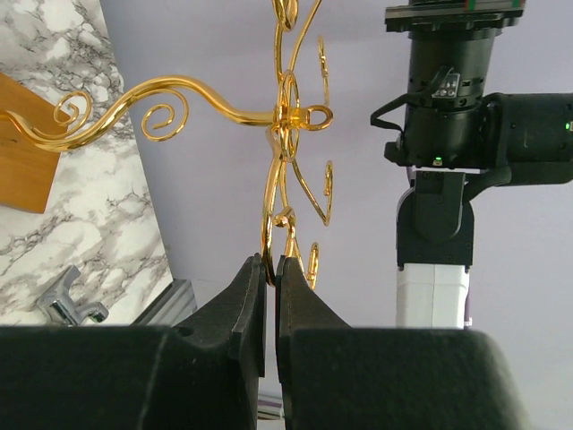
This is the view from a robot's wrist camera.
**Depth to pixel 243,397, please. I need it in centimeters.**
6.6 centimeters.

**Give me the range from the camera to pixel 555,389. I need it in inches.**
Close to 22.3 inches.

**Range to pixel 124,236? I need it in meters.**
It's 0.533 meters away.

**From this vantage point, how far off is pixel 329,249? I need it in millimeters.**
I'd say 575 millimeters.

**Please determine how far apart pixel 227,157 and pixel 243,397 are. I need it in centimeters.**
Best guess: 51.5 centimeters.

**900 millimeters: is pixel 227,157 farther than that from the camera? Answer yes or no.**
No.

